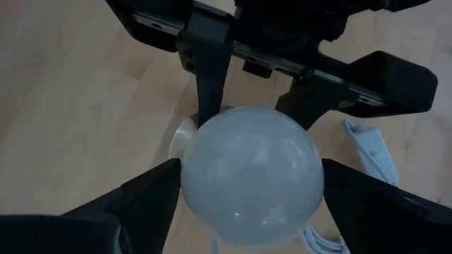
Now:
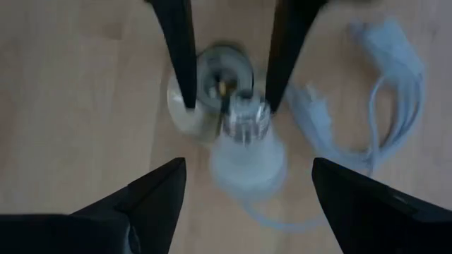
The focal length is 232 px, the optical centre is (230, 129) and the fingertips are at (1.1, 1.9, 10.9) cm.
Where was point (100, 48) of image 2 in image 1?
[118, 82]
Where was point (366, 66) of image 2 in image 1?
[352, 160]
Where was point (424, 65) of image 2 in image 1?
[398, 176]
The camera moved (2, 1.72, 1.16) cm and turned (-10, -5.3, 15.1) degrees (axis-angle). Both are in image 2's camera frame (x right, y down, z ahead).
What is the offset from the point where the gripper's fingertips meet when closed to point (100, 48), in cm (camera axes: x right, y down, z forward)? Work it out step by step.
Match in image 1: (118, 82)
Lens distortion: small
Corrected for the turn = (118, 82) rotated by (10, 5.3, -15.1) degrees = (126, 70)
Disparity in x = 126 - 100 = 26 px
Pixels from centre = 126 - 230 = -104 px
Depth = (focal length · move right - pixels from centre · move ahead) / disparity = (232 · 2 - (-104) · 1.16) / 26 = (464 - (-120.64)) / 26 = 584.64 / 26 = 22.5 cm
Right of the camera ≈ -12.7 cm
Down from the camera ≈ -8.0 cm
Offset = (right, down, depth) - fingertips = (-12.7, -8.0, 22.5) - (1.1, 1.9, 10.9) = (-13.8, -9.9, 11.6) cm
Would closing now pinch that exact spot? no
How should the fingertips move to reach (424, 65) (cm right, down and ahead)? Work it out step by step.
Match in image 1: (398, 176)
Lens distortion: small, but the shift is too small to rely on once the turn is undone
Depth by eye ≈ 22.8 cm
Right of the camera ≈ 19.3 cm
Down from the camera ≈ -6.4 cm
Offset = (right, down, depth) - fingertips = (19.3, -6.4, 22.8) - (1.1, 1.9, 10.9) = (18.2, -8.3, 11.9) cm
Would closing now pinch that exact spot? no
